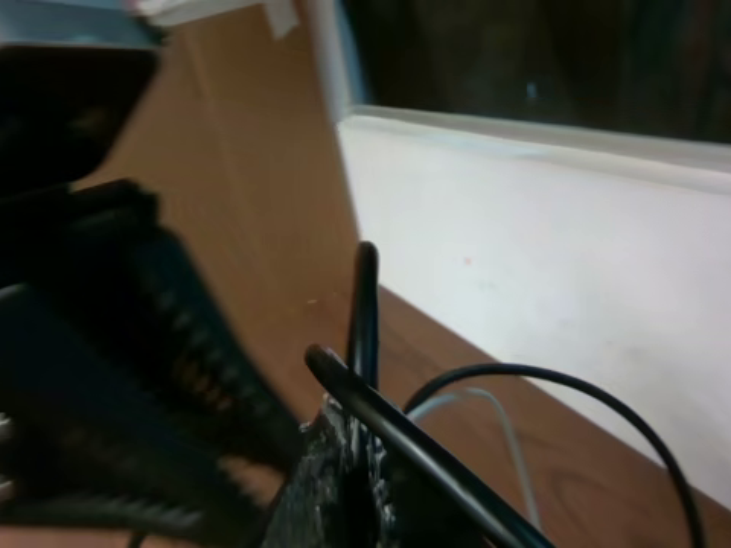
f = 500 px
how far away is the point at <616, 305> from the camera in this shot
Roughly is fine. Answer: 56 centimeters
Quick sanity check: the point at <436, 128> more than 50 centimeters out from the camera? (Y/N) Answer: Y
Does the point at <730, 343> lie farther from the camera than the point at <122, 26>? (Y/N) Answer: Y
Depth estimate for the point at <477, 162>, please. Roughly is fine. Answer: 66 centimeters
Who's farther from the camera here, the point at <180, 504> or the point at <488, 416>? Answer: The point at <488, 416>
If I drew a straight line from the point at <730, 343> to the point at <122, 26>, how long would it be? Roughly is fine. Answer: 55 centimeters
